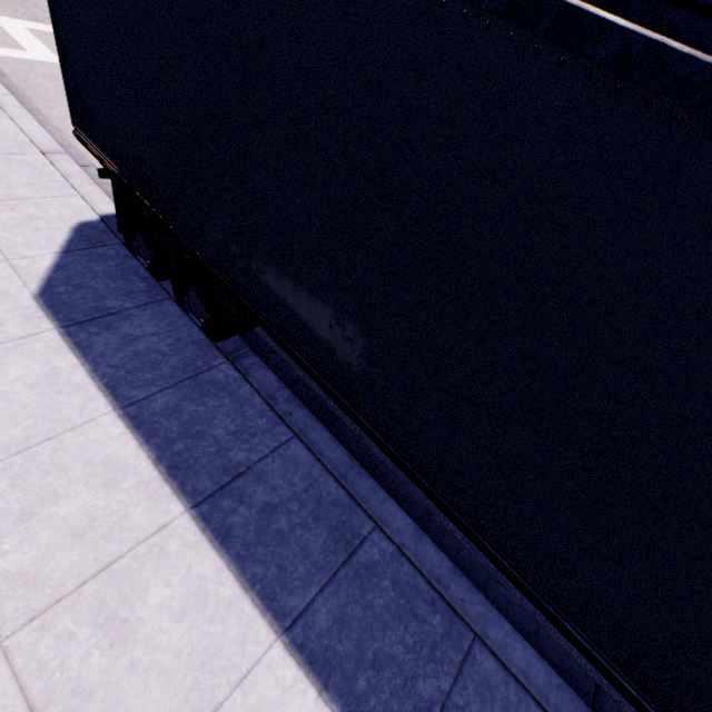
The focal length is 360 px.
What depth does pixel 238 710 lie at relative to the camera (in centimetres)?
242

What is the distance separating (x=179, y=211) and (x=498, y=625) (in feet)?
16.8

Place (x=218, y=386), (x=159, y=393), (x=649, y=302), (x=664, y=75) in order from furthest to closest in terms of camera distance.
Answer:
(x=218, y=386) > (x=159, y=393) > (x=649, y=302) > (x=664, y=75)

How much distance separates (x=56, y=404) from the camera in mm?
3312

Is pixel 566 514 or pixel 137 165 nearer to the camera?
pixel 566 514

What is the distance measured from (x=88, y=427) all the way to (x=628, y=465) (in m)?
4.12

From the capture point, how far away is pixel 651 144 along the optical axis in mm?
1319

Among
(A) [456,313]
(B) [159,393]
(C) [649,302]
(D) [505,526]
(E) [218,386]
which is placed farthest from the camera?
(E) [218,386]

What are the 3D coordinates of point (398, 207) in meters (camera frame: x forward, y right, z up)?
(2.08, 0.25, 0.87)

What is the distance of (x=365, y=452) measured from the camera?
4309 millimetres

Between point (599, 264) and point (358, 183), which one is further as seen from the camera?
point (358, 183)

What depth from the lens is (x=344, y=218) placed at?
7.75ft

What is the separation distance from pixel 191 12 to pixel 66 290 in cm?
324

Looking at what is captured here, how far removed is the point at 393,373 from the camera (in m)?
2.62

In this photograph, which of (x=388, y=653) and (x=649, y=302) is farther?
(x=388, y=653)

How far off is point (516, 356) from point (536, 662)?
3113 millimetres

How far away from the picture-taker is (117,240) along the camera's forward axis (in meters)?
5.00

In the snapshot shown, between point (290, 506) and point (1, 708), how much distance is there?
2.07m

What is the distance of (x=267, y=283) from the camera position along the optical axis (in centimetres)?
319

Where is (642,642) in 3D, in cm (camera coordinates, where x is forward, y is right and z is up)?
(216, 174, -174)

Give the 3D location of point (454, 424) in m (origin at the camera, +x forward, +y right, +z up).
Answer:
(2.44, 0.67, -0.47)

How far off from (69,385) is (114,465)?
1000mm

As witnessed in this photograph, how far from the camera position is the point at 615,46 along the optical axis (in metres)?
1.27
